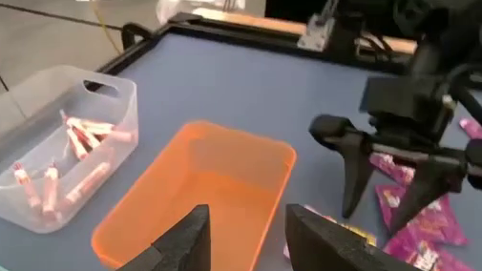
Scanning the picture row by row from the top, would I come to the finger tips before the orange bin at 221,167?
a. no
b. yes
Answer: a
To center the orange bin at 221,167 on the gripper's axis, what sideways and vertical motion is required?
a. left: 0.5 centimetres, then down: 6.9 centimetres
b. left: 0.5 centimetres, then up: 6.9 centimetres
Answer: a
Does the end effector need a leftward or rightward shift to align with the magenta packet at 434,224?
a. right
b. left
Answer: a
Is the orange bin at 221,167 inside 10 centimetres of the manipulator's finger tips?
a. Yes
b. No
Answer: b
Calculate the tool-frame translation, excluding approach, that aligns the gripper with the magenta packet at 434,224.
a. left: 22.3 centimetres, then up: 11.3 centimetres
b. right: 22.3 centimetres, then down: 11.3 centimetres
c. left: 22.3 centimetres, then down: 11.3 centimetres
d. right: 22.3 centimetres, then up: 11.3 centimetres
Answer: b
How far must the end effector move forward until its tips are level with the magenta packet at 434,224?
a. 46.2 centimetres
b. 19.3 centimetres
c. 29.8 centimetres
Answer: b
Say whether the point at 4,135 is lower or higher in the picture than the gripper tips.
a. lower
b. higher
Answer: b
